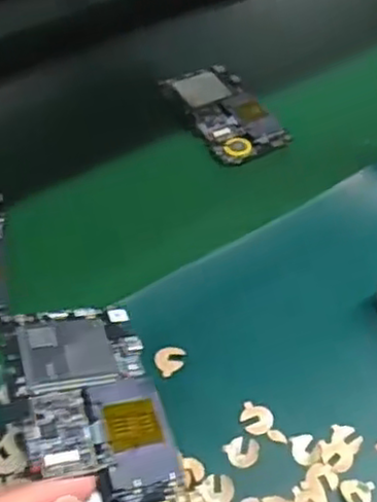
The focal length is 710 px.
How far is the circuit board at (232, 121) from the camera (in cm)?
60.5
